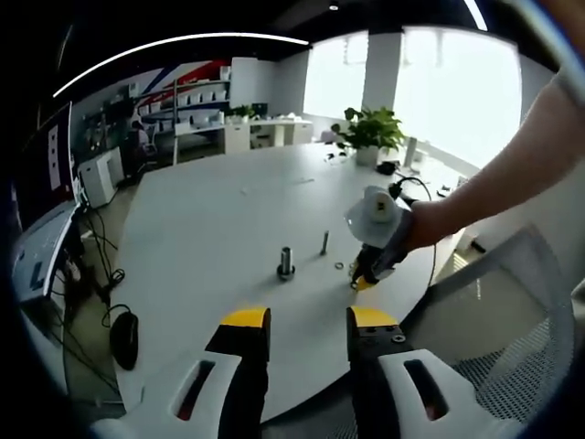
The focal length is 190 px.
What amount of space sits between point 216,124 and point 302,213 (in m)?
2.937

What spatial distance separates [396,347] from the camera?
2.55 inches

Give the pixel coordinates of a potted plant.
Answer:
(370, 133)

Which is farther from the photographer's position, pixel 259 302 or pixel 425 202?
pixel 259 302

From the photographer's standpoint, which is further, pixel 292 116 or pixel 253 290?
pixel 292 116

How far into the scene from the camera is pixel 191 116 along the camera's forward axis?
3.838 metres

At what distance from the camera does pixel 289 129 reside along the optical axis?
327.7cm

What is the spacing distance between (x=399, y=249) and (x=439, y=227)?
6.5 centimetres

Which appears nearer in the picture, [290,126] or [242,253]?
[242,253]

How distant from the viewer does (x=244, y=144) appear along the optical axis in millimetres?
2813

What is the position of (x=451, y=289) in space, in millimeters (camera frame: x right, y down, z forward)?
(307, 140, 311)

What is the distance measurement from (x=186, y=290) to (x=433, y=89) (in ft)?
9.835

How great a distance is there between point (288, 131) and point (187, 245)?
11.205 ft

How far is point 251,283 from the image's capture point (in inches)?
13.16

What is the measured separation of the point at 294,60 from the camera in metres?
3.638

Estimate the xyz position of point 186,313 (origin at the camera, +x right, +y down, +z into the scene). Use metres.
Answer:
(-0.206, 0.153, 0.259)

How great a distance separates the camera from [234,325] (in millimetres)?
85

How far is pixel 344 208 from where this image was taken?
589 millimetres
